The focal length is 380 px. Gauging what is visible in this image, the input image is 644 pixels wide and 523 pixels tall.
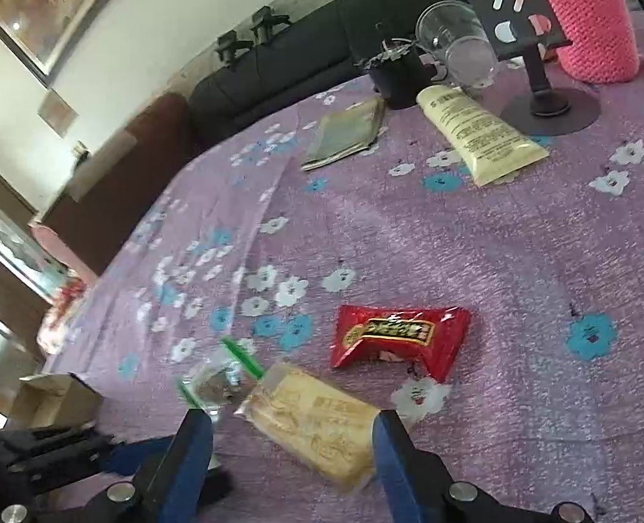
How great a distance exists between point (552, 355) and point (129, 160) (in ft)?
5.32

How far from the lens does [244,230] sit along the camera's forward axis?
0.35m

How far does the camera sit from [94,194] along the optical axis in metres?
1.26

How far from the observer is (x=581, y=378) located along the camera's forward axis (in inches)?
4.37

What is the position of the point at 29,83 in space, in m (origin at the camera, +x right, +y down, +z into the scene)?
(-1.799, -1.242, 1.728)

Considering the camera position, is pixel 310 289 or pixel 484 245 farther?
pixel 310 289

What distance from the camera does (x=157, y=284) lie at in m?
0.38

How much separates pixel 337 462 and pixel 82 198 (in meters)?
1.44

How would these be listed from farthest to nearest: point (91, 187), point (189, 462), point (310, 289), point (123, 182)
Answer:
point (123, 182) > point (91, 187) > point (310, 289) > point (189, 462)

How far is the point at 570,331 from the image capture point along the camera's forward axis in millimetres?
125

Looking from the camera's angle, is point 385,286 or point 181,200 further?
point 181,200

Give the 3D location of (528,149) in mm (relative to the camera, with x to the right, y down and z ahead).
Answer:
(124, -71, 201)

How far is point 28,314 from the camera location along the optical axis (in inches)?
94.66

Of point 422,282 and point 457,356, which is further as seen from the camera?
point 422,282

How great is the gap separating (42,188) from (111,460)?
127.73 inches

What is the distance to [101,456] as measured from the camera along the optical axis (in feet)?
0.51

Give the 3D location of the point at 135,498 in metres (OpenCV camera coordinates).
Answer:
(-0.039, 0.048, 0.062)

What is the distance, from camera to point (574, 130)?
0.20 metres

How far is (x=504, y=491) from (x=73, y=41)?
236.4 centimetres

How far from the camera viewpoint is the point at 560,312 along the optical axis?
0.438 ft

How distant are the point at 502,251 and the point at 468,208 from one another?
0.138 feet

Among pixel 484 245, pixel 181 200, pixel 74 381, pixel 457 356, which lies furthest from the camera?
pixel 181 200

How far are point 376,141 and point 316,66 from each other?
3.527ft
